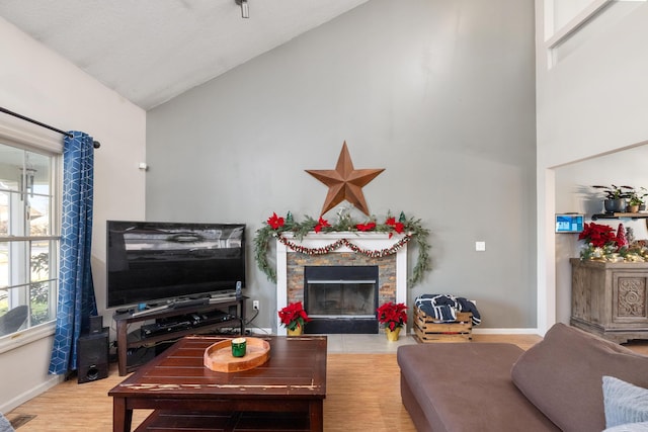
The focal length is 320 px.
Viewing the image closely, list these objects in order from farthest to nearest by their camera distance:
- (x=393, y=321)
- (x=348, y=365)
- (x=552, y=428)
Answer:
(x=393, y=321) → (x=348, y=365) → (x=552, y=428)

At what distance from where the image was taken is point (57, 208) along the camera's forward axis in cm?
279

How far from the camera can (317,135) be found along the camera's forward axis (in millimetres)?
3867

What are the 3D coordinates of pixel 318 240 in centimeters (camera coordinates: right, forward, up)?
(-7, 375, -29)

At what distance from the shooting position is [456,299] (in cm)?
354

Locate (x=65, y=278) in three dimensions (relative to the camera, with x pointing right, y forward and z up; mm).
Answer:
(-2145, 2643, -521)

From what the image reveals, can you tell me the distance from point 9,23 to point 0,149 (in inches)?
35.7

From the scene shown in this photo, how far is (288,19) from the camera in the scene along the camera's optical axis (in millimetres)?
3520

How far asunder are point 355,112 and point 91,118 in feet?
9.10

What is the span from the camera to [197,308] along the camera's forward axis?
125 inches

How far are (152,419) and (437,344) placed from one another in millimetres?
1866

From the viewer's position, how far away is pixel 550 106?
3609 mm

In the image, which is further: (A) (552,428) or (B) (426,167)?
(B) (426,167)

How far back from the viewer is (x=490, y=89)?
12.7ft

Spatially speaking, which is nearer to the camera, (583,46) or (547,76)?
(583,46)

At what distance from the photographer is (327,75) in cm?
388

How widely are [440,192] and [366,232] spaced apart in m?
1.06

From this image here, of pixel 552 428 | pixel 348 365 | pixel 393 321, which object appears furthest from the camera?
pixel 393 321

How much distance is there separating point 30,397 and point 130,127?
266 cm

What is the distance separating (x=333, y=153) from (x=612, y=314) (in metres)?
3.49

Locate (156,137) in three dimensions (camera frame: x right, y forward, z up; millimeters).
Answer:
(-2034, 3869, 959)

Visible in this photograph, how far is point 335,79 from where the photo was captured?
388 centimetres

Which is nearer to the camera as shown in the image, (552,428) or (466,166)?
(552,428)
